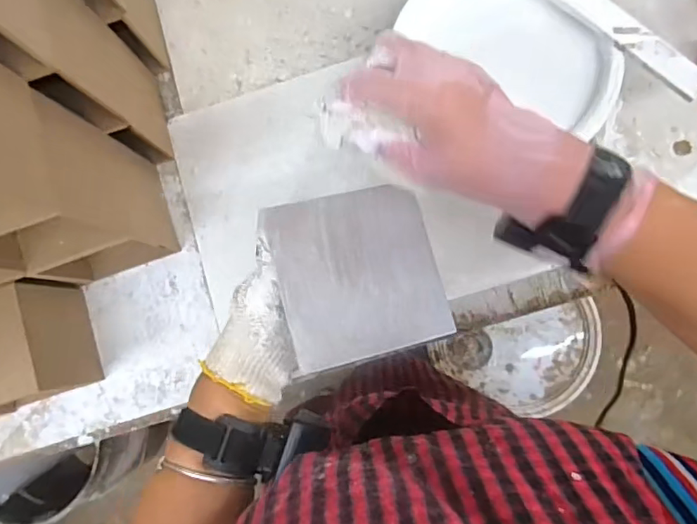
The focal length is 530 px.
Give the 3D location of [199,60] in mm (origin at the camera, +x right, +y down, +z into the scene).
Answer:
(-180, -241, 648)

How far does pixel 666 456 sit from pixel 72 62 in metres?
0.502

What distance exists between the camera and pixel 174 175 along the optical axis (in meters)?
0.627

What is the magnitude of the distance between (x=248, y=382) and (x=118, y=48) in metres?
0.393

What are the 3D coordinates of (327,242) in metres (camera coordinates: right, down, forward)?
(-0.014, -0.012, 0.348)

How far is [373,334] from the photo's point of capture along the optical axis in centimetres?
34.0

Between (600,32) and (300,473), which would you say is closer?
(300,473)

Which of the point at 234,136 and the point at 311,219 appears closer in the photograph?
the point at 311,219

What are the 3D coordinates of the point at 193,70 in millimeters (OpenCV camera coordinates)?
(-186, -230, 647)

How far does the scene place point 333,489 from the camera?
27.1cm

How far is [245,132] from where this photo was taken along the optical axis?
0.617 metres

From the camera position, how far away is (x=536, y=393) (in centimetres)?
92.8

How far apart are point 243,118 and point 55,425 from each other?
16.25 inches

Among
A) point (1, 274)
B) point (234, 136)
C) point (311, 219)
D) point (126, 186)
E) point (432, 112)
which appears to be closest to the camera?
point (432, 112)

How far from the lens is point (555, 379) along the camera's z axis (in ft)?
3.050

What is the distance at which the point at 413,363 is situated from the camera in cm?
71.9

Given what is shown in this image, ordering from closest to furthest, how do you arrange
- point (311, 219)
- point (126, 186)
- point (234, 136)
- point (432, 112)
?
point (432, 112)
point (311, 219)
point (126, 186)
point (234, 136)

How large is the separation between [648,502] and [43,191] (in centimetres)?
46.6

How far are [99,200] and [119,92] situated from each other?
108 millimetres

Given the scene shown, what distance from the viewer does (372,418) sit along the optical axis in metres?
0.414

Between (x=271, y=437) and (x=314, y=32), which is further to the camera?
(x=314, y=32)

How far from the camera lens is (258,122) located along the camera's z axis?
2.015ft

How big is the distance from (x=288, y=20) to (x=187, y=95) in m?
0.151
